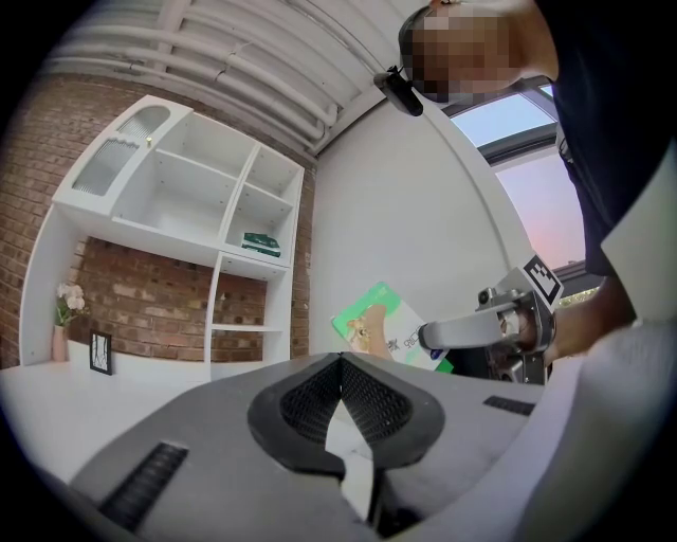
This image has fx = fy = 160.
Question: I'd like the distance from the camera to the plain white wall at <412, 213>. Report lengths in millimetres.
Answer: 703 millimetres

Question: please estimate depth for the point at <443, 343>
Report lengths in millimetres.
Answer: 131 millimetres

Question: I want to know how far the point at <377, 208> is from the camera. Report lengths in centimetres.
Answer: 86.1 centimetres

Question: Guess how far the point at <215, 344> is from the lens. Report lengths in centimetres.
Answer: 62.9 centimetres

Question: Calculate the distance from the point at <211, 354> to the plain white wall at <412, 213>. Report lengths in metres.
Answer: 1.195 metres

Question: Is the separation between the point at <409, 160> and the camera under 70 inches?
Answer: Yes

